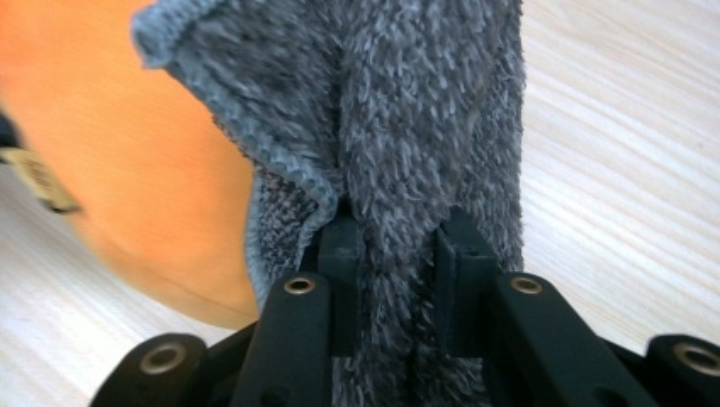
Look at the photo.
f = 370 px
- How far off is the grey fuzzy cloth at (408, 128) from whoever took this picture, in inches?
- Roughly 3.4 inches from the viewpoint.
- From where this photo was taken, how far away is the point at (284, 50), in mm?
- I'd estimate 86 millimeters.
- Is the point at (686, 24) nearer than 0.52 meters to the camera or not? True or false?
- true
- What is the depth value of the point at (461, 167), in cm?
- Depth: 8.8 centimeters.
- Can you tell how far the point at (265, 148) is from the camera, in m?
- It's 0.085 meters away.
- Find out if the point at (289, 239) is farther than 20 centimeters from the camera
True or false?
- false
